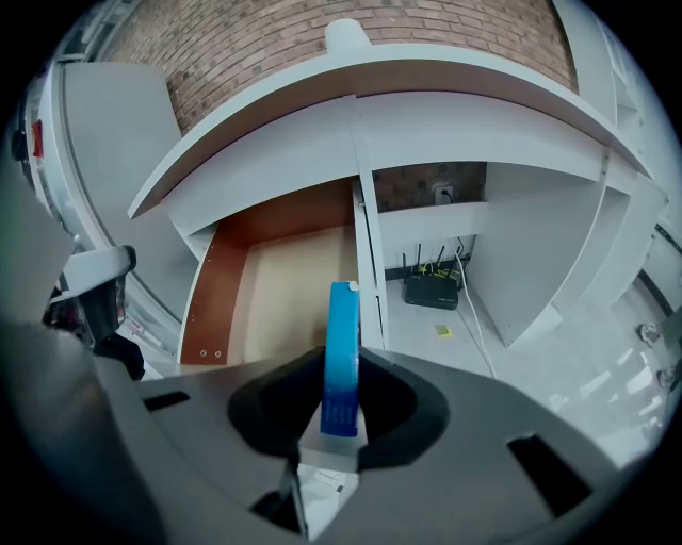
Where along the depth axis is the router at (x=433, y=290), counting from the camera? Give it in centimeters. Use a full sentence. The router at (x=433, y=290) has a depth from the camera of 72.9 centimeters.
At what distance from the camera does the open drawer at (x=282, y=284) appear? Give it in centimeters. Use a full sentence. In this image, the depth of the open drawer at (x=282, y=284) is roughly 29.1 centimeters.
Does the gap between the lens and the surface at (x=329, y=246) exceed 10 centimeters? Yes
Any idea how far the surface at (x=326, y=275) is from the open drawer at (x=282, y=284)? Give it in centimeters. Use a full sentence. A straight line from the surface at (x=326, y=275) to the open drawer at (x=282, y=284) would be 8.7 centimeters long.
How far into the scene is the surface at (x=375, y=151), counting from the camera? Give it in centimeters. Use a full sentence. Measured from the camera, the surface at (x=375, y=151) is 13.7 centimeters away.
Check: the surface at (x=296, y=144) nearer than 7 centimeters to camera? No
